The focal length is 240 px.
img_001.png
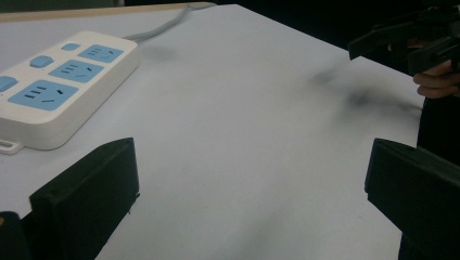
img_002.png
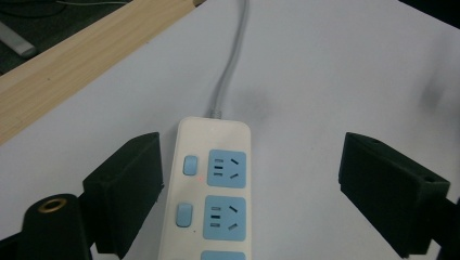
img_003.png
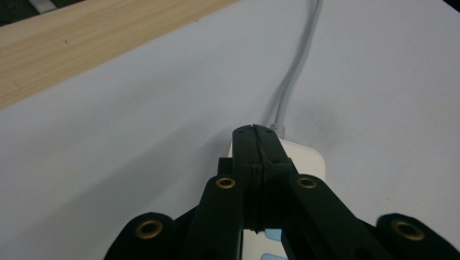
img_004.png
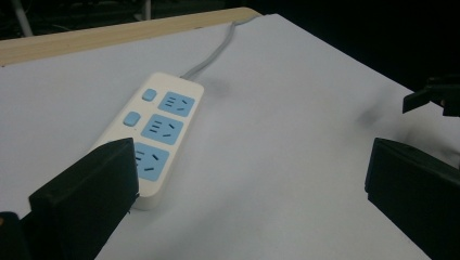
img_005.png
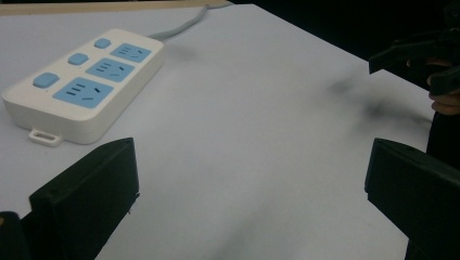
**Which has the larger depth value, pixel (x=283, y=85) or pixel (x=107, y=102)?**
Pixel (x=283, y=85).

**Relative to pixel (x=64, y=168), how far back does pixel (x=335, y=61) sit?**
30 cm.

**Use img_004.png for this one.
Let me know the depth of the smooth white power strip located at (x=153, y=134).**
23 cm.

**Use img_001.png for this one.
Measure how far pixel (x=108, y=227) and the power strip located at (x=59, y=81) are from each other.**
18 cm.

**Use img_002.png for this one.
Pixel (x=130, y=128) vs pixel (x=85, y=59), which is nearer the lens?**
Pixel (x=130, y=128).

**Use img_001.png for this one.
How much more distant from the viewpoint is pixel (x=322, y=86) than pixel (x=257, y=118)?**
9 cm.

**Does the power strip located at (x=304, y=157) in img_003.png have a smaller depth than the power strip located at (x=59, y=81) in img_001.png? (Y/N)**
Y.

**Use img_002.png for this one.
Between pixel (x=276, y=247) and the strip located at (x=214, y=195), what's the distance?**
8 cm.

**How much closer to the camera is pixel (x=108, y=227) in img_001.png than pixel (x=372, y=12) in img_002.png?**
34 cm.

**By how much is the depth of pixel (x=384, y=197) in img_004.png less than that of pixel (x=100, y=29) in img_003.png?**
16 cm.

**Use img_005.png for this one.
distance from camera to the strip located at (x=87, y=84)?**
20 cm.

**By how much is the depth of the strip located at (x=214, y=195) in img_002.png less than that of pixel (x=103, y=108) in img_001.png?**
3 cm.

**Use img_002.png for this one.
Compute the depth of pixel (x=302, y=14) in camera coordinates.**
38 cm.

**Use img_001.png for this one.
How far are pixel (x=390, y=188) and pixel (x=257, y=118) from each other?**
20 cm.

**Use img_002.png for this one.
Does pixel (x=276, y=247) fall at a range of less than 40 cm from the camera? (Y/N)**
Y.

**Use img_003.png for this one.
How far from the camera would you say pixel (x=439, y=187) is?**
22 cm.

